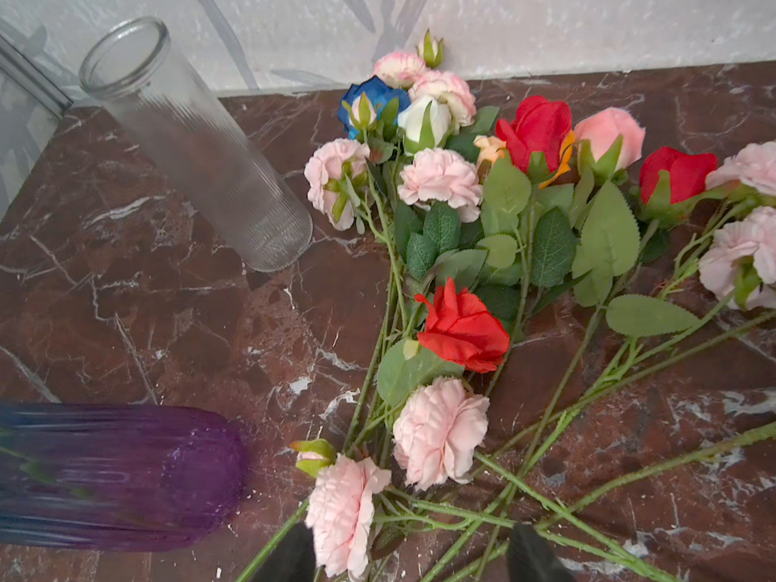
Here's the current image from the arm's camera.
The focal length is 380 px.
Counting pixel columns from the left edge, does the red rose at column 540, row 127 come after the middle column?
Yes
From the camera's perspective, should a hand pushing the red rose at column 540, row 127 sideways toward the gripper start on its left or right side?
Right
